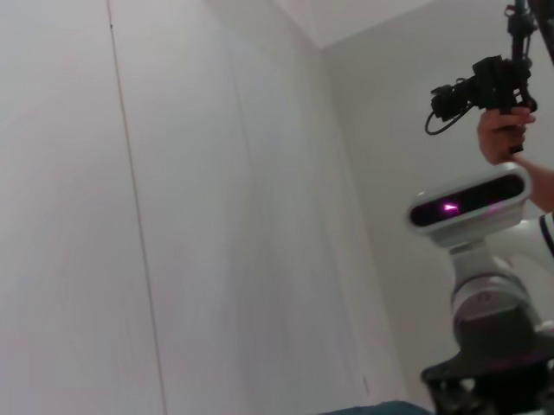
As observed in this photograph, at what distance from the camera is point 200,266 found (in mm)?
781

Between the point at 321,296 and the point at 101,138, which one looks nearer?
the point at 101,138

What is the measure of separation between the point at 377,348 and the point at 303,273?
0.41 m

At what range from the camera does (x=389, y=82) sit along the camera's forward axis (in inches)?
65.91

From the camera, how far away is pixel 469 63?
5.185ft

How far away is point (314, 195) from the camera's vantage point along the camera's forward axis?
51.38 inches

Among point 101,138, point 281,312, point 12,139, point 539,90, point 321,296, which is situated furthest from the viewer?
point 539,90

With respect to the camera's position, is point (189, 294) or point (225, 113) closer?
point (189, 294)

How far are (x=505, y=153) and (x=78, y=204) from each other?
68.3 cm

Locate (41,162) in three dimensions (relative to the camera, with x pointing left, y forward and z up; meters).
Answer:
(0.249, 0.579, 0.051)

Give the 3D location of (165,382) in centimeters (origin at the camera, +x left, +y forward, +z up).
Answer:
(12.8, 64.7, -21.1)

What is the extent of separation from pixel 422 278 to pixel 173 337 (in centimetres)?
100.0

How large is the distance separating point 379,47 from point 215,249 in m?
1.15

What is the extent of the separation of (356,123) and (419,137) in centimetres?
20.9

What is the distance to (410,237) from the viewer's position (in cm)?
154.8

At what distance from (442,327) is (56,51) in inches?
47.84

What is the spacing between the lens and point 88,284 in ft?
1.92

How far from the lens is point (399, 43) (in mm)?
1686

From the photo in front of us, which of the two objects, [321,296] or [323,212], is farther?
[323,212]

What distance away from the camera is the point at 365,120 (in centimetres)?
168.4

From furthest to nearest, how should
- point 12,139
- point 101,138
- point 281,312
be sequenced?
point 281,312 → point 101,138 → point 12,139

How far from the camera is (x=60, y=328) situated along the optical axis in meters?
0.54

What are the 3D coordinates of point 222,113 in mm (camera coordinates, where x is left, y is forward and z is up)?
(91, 1000, 183)
